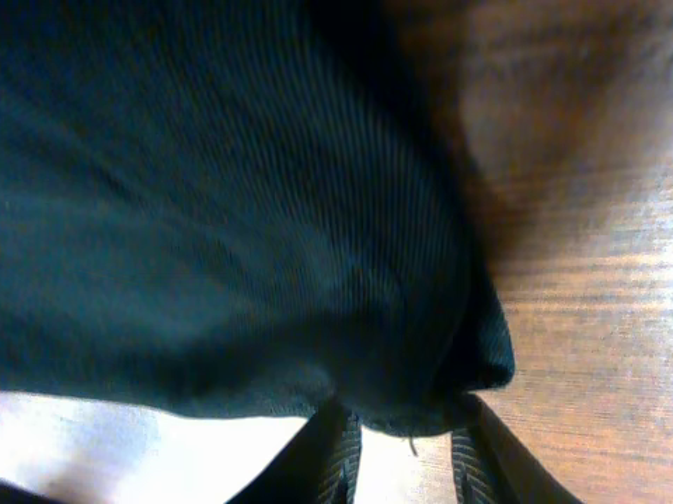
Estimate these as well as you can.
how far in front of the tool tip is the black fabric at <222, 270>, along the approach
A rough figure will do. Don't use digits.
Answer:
Eleven millimetres.
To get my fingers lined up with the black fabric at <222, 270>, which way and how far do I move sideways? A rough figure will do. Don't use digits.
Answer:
Thirty-seven millimetres left.
